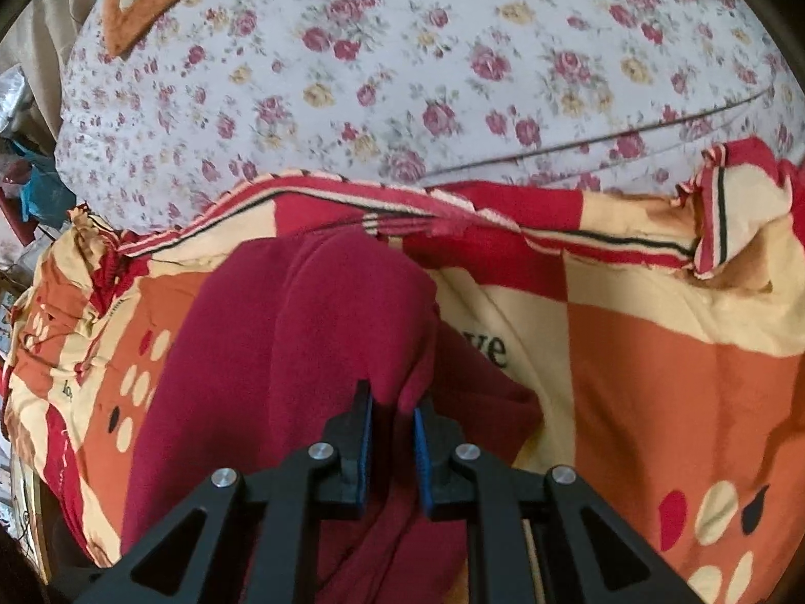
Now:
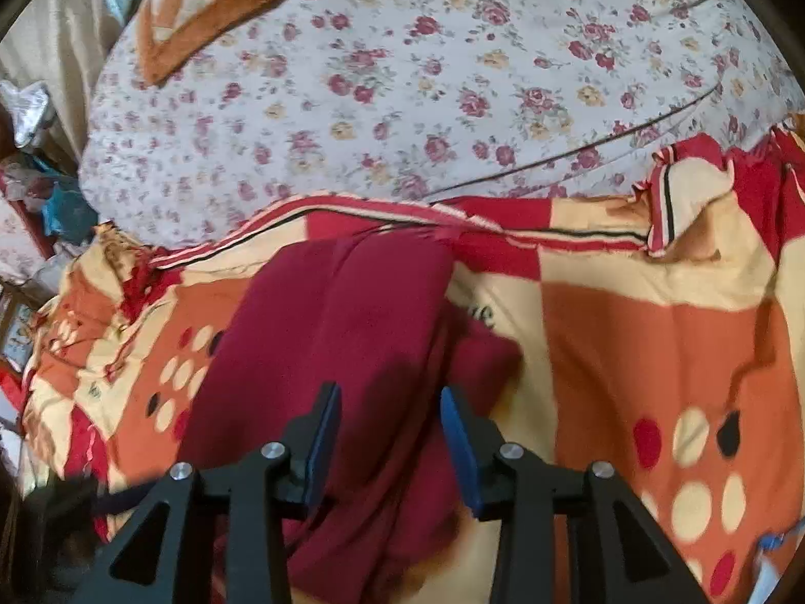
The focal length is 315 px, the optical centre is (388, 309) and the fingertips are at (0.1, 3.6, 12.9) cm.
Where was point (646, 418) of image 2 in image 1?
[674, 491]
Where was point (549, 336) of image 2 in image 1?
[575, 380]
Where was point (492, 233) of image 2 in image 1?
[507, 232]
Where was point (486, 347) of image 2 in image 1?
[498, 396]
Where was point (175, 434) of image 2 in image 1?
[133, 458]
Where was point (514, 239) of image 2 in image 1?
[534, 241]
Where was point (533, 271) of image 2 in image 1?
[557, 287]
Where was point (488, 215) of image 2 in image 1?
[502, 209]
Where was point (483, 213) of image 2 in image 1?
[496, 205]
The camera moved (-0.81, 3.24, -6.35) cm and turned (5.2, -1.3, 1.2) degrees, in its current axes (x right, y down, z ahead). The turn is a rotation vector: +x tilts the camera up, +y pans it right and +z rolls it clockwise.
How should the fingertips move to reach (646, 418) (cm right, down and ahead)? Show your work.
Same point in image 1: (674, 491)
Lens distortion: too large to triangulate
Depth ≈ 14.3 cm
Right of the camera ≈ 16.7 cm
Down from the camera ≈ 7.0 cm
Offset = (right, down, depth) - fingertips = (16.7, 7.0, 14.3) - (0.1, 3.6, 12.9) = (16.6, 3.4, 1.4) cm
Between the fingers? no
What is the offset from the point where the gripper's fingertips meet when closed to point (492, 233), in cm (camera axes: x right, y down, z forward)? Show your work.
Same point in image 1: (507, 232)
Lens distortion: small
With the camera's turn undone = (507, 232) rotated by (-5.2, 1.3, -1.2) degrees = (512, 259)
Shift in y = 259 - 233 = 26 px
Pixels from centre = 259 - 309 = -50 px
Depth = (focal length × move down - pixels from centre × move ahead) / shift = (315 × 3.24 - (-50) × (-6.35)) / 26 = (1020.6 - 317.5) / 26 = 703.1 / 26 = 27.0 cm
Right of the camera ≈ 9.5 cm
Down from the camera ≈ -6.9 cm
Offset = (right, down, depth) - fingertips = (9.5, -6.9, 27.0) - (0.1, 3.6, 12.9) = (9.4, -10.5, 14.1) cm
Between the fingers? no
